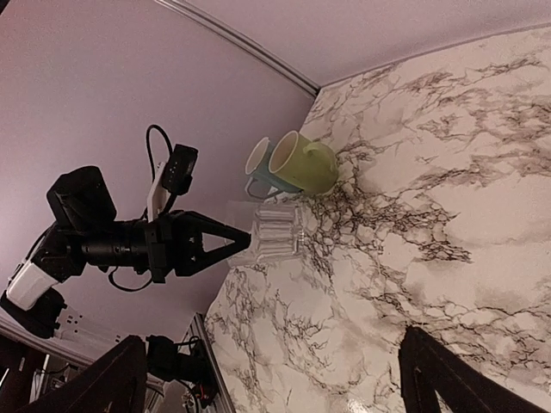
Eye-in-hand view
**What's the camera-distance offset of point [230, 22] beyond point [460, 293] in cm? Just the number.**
44.8

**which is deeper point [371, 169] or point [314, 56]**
point [314, 56]

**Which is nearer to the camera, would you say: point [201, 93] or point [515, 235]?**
point [515, 235]

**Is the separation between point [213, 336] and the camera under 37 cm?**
no

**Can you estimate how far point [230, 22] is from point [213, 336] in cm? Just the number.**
79.0

